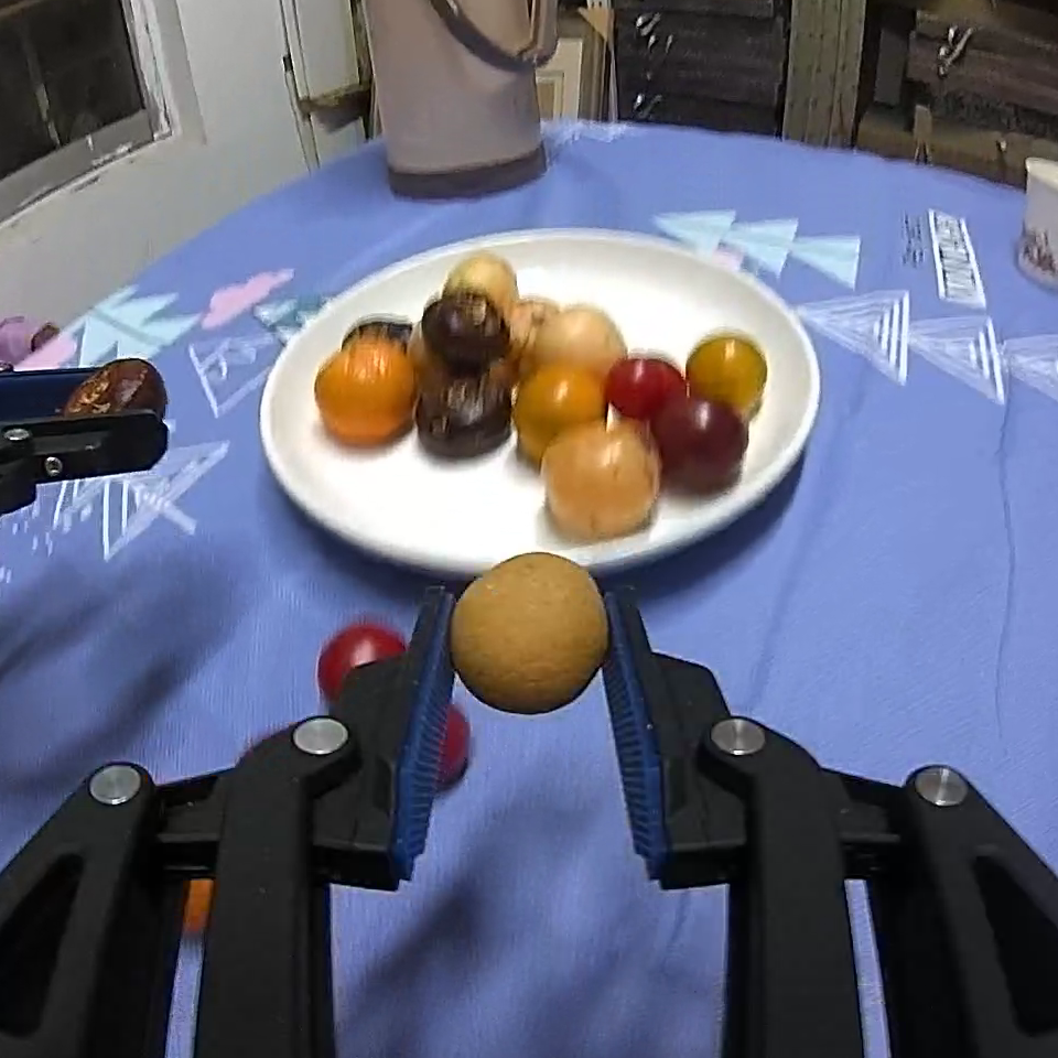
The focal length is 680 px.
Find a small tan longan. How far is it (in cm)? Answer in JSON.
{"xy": [528, 646], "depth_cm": 10.4}
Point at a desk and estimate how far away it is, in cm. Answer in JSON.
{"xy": [978, 600], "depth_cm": 21.3}
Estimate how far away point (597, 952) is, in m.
0.143
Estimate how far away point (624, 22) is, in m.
1.300
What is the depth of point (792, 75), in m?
1.215
